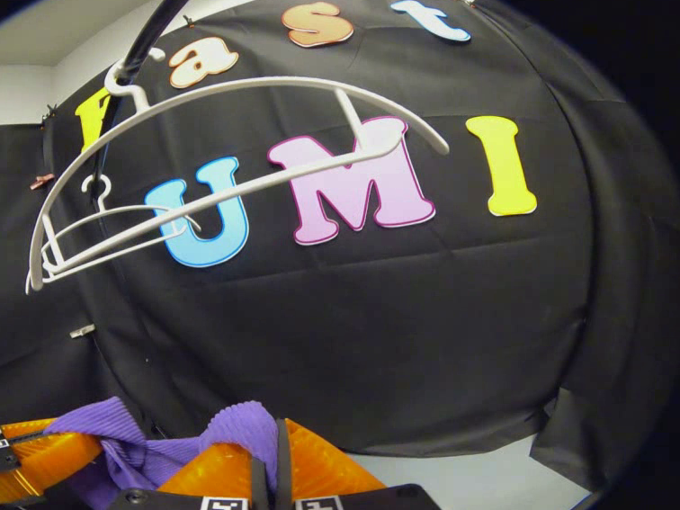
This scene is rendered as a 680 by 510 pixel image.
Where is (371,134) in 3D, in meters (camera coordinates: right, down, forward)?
(0.091, -0.322, 0.631)

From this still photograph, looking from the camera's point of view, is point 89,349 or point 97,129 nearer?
point 97,129

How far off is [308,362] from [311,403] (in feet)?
0.597

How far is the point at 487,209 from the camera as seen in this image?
2.084 feet

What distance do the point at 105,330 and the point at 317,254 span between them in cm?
83.9

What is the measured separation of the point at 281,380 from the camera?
2.534 ft

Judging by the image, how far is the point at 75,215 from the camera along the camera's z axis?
671 mm

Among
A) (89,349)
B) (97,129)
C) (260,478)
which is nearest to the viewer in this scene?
(260,478)

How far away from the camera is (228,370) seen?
0.779 m

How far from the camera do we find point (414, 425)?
791mm

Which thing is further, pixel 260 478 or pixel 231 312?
pixel 231 312

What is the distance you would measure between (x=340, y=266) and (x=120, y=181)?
73.8 cm

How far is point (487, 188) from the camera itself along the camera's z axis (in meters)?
0.627

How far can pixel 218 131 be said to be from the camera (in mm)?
664

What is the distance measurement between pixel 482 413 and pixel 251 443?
3.364ft

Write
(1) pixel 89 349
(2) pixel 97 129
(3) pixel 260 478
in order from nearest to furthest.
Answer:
(3) pixel 260 478 < (2) pixel 97 129 < (1) pixel 89 349

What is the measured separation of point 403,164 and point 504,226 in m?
0.300

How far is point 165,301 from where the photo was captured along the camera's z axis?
29.72 inches

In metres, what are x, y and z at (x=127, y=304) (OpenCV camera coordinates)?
(-0.707, 0.175, 0.762)

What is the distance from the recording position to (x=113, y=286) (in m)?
0.748

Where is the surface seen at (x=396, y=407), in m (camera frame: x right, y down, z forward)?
(0.203, 0.515, 0.770)

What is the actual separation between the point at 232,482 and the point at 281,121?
2.512ft
